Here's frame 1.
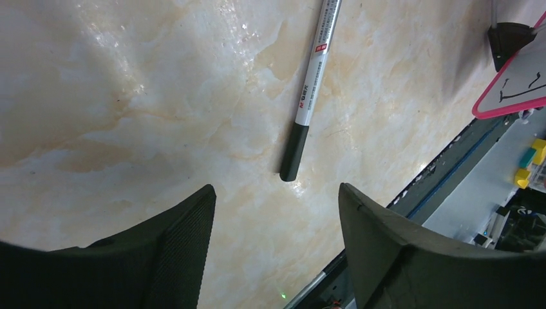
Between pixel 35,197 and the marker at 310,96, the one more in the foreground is pixel 35,197.
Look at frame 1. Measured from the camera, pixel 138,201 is 0.146 m away.
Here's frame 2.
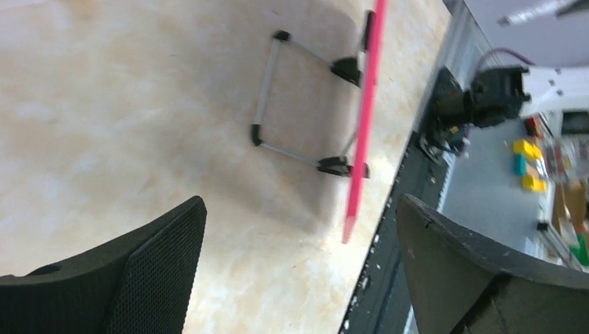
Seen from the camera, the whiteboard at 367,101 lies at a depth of 0.204 m.
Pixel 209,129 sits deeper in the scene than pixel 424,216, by 0.267 m.
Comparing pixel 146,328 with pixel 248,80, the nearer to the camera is pixel 146,328.
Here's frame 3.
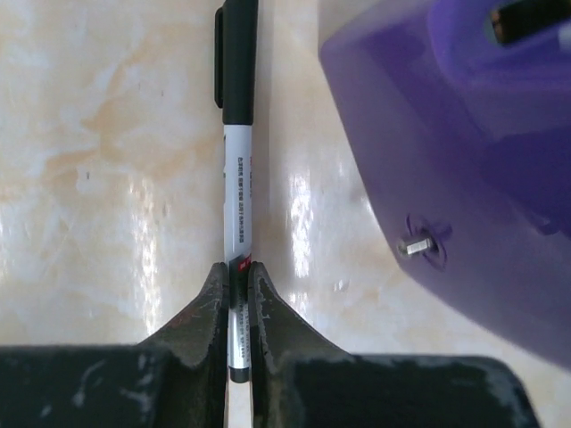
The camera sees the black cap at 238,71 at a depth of 0.126 m.
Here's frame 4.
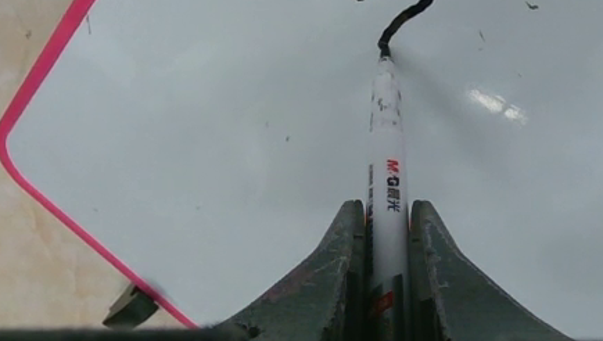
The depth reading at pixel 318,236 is 0.245 m.
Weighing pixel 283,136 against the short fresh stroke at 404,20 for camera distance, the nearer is the short fresh stroke at 404,20.
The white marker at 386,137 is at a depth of 0.151 m.
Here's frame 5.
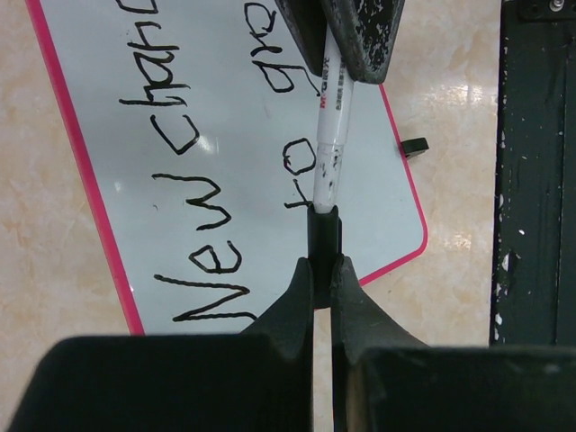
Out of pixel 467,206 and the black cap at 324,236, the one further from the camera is pixel 467,206.
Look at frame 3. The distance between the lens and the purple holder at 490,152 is 0.081 m.
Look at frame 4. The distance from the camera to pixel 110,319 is 0.322 m.
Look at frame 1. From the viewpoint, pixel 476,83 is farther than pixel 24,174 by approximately 0.248 m.
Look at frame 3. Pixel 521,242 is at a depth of 0.084 m.
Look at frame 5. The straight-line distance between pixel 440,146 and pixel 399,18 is 0.314 m.
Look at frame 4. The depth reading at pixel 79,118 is 0.262 m.
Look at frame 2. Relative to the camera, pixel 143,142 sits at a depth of 0.339 m.
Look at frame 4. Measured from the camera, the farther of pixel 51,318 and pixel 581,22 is pixel 51,318.
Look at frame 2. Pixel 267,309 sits 0.402 m from the camera.
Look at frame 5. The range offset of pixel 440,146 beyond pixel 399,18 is 0.286 m.
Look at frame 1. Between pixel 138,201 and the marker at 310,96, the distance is 0.119 m.
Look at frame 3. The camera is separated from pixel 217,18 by 0.130 m.
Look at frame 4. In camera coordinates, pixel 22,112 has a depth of 0.275 m.
